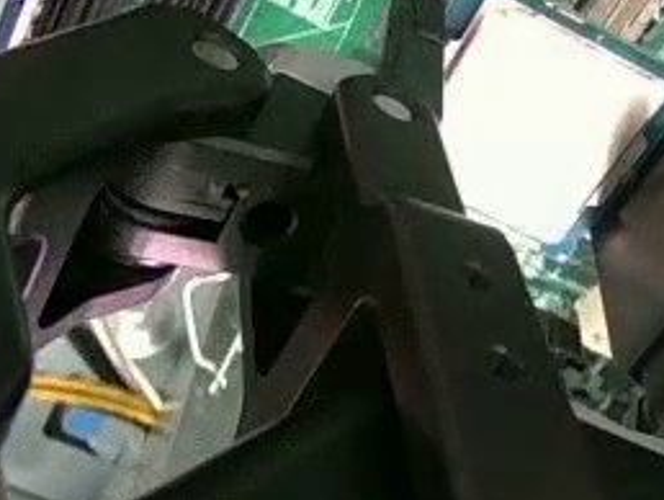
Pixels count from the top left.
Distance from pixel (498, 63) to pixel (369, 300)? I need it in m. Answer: About 0.063 m.
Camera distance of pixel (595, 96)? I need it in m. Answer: About 0.142 m.
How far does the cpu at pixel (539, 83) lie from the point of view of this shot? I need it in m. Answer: About 0.141 m.
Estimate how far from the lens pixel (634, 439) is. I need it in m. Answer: About 0.090 m.
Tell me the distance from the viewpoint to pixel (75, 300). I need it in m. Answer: About 0.102 m.
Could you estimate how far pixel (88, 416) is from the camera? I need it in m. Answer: About 0.279 m.
